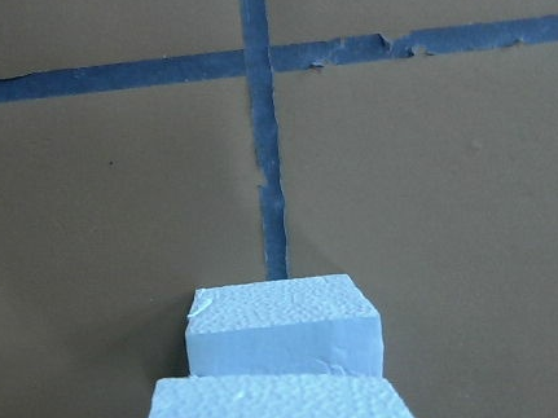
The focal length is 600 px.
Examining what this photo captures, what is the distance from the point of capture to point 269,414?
0.447 feet

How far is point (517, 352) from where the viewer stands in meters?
0.251

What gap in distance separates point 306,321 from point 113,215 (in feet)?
0.306

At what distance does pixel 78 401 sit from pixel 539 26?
232 mm

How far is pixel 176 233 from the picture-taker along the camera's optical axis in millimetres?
233

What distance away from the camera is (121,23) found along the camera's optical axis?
22.2 centimetres

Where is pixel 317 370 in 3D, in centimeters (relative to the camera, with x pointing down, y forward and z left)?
(4.8, 18.1, -1.1)

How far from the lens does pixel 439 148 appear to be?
23.8cm

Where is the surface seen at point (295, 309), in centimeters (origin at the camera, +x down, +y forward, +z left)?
(3.2, 19.4, -0.5)

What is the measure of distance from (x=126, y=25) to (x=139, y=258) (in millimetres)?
89

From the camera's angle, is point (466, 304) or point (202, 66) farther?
point (466, 304)

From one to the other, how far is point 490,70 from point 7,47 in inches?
7.22

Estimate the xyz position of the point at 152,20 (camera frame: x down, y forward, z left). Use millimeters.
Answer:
(-71, 223, 48)

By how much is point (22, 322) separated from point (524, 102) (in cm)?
21.4

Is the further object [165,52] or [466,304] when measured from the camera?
[466,304]

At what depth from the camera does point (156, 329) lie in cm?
23.7

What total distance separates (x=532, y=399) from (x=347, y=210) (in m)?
0.109

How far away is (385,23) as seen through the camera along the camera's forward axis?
9.07 inches

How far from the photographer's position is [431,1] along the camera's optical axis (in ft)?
0.758

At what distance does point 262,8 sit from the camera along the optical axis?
22.6cm
